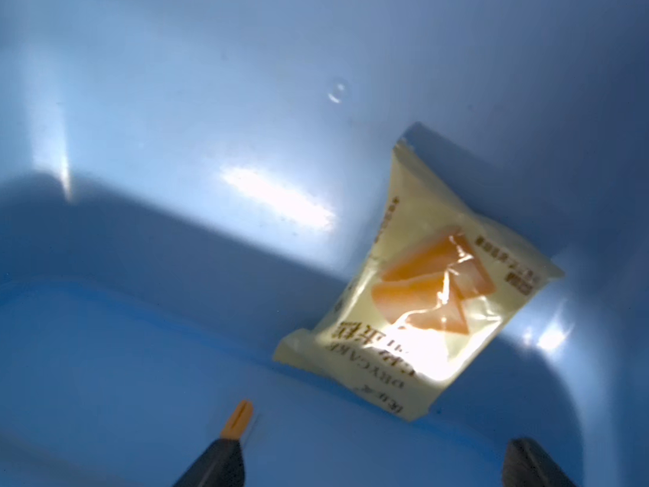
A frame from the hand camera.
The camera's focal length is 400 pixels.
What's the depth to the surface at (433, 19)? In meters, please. 0.115 m.
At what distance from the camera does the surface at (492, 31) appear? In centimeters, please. 11.4 cm.
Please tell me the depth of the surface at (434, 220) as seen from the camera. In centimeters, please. 12.2 cm.
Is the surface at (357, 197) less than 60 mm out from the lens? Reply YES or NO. NO.
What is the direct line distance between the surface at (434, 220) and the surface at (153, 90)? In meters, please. 0.101 m.
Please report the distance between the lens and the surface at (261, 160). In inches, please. 5.6 in.
